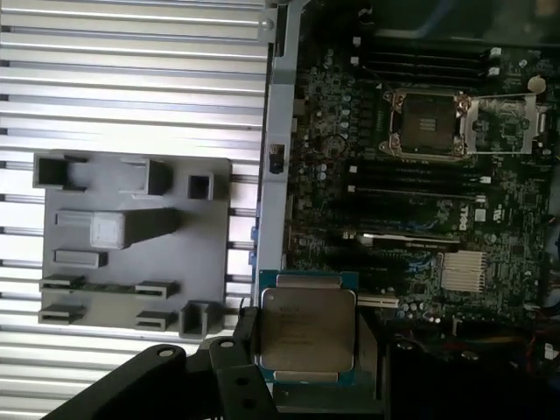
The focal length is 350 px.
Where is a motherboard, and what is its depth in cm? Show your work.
Pixel: (424, 157)
Edge pixels: (413, 320), (434, 42)
Apparent span = √((434 − 413)² + (320 − 42)²) = 279 px
Real span ≈ 30.9 cm
Depth = focal length × real span / apparent span = 350 × 30.9 / 279 = 38.8 cm
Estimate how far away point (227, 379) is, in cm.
9.1
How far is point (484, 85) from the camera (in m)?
0.377
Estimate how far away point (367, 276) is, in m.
0.387
